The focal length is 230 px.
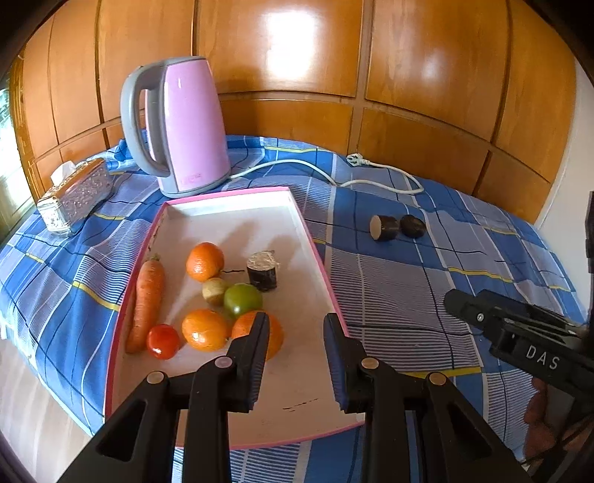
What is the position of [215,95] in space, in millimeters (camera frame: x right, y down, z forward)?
(-129, -264, 284)

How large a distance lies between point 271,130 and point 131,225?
1.178 feet

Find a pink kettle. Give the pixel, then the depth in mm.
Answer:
[178, 126], 262 mm

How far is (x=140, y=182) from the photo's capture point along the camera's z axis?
0.393m

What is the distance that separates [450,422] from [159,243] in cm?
30.6

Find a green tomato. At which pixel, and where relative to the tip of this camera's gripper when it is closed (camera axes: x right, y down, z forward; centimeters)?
(242, 300), offset (-4.1, -0.2, 4.5)

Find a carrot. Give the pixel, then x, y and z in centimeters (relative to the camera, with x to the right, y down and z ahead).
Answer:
[147, 301], at (-13.3, 3.8, 17.2)

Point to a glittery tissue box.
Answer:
[74, 197]

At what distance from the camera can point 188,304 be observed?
0.198m

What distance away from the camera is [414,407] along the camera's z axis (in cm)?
6.1

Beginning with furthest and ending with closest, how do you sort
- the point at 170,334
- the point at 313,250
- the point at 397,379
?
the point at 313,250 > the point at 170,334 > the point at 397,379

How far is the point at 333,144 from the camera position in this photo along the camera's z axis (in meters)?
0.471

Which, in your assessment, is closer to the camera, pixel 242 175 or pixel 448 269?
pixel 448 269

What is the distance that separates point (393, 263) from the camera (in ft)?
0.866

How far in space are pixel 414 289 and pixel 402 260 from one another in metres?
0.048

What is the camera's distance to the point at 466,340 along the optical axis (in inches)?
7.11

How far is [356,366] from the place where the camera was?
0.252 feet

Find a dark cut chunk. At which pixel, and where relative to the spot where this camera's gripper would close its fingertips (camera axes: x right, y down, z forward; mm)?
(263, 271), offset (-28, -23, 69)

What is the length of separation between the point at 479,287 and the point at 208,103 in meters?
0.482

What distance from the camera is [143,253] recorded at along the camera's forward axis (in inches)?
8.33

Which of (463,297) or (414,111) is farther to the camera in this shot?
(414,111)

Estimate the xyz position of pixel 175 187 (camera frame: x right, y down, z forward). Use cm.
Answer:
(-19.5, -11.7, 32.5)

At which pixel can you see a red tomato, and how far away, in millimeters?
[162,341], 148 millimeters
